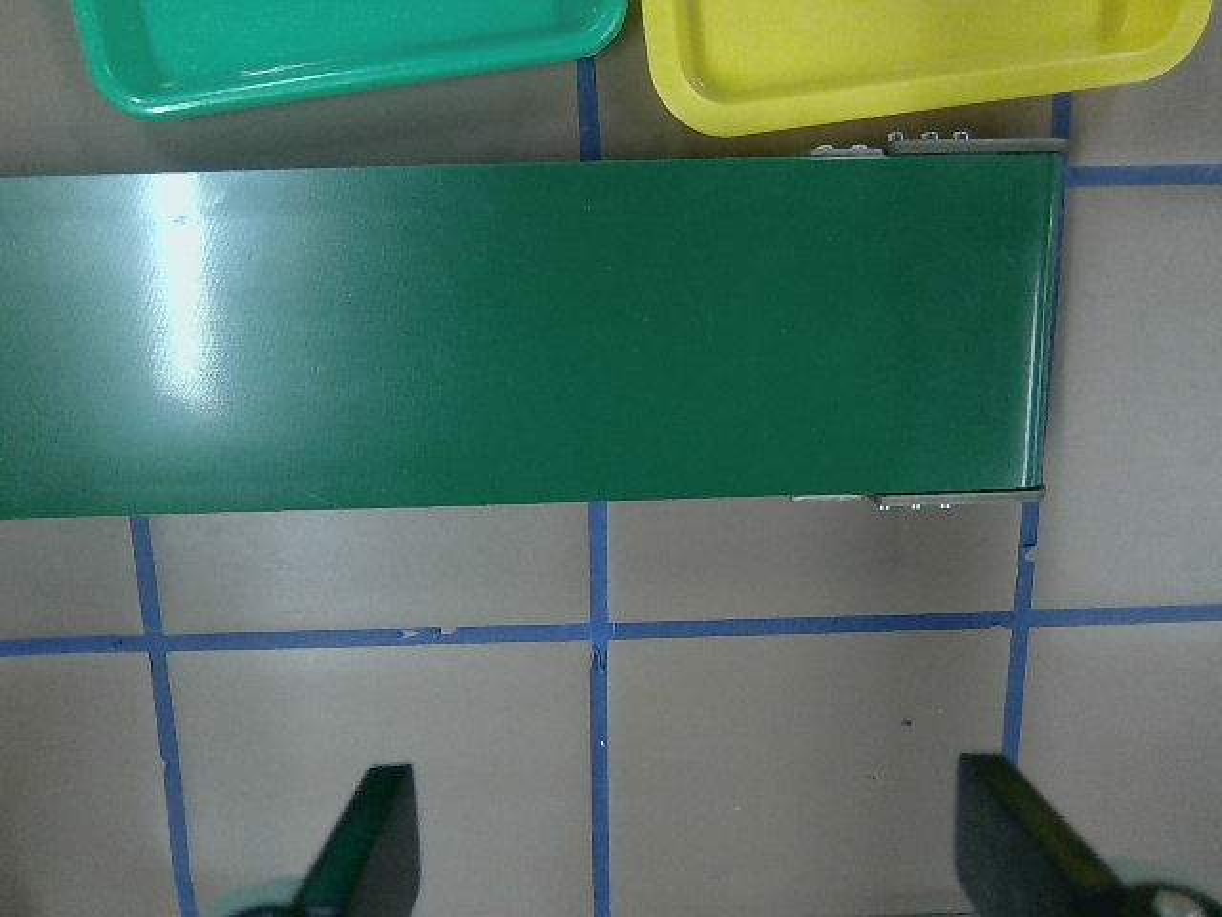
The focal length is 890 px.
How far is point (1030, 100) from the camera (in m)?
0.441
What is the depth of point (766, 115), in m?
0.413
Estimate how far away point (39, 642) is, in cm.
49.0
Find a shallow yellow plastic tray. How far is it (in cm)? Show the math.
Location: (736, 65)
Opposite edges: (650, 67), (1169, 67)
Span in pixels = 1169 − 650 = 519 px
Actual span ≈ 24.3 cm
Depth = focal length × actual span ÷ span in pixels = 890 × 24.3 ÷ 519 = 41.7 cm
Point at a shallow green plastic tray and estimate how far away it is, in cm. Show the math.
Location: (167, 58)
Opposite edges: (86, 59), (575, 59)
Span in pixels = 575 − 86 = 489 px
Actual span ≈ 22.4 cm
Depth = focal length × actual span ÷ span in pixels = 890 × 22.4 ÷ 489 = 40.8 cm
